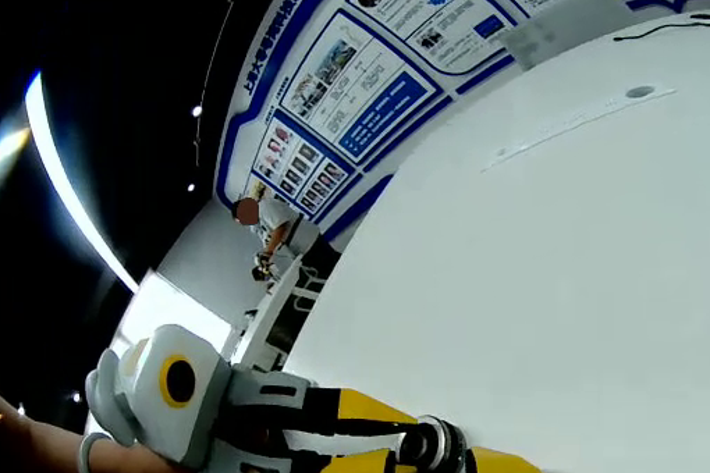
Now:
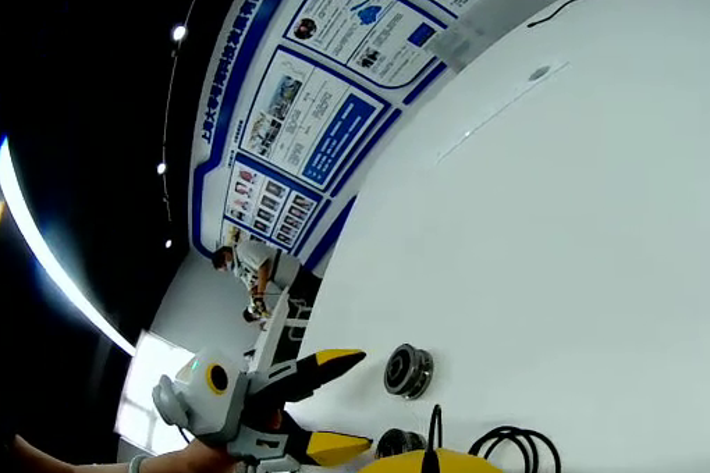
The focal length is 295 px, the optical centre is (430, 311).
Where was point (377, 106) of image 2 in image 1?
[429, 89]
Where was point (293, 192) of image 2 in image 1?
[326, 159]
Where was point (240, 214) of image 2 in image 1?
[268, 171]
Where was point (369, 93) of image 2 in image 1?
[423, 75]
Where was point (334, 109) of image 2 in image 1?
[384, 83]
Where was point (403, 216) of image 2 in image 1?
[444, 220]
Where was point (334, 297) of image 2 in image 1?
[346, 291]
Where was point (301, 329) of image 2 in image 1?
[308, 300]
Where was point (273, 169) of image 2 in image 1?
[310, 132]
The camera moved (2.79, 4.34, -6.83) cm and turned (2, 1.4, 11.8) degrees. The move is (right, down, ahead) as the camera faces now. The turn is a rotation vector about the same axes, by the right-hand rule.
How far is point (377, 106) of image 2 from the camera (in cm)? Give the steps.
Match in image 1: (429, 89)
Lens distortion: too large to triangulate
Estimated depth ≈ 180.4 cm
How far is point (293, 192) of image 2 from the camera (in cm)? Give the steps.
Match in image 1: (326, 159)
Lens distortion: too large to triangulate
Estimated depth ≈ 255.8 cm
